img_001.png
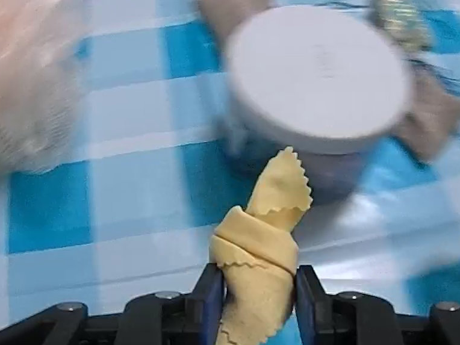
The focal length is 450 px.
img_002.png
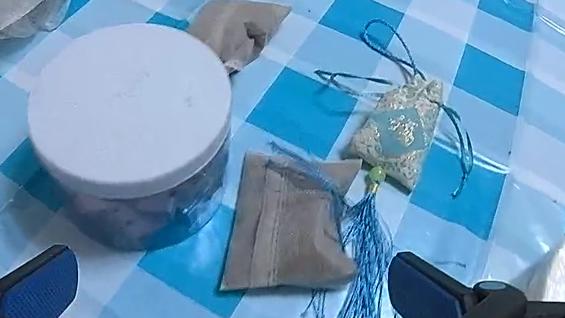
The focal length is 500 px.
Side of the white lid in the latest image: left.
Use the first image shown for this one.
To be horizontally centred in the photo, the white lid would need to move left.
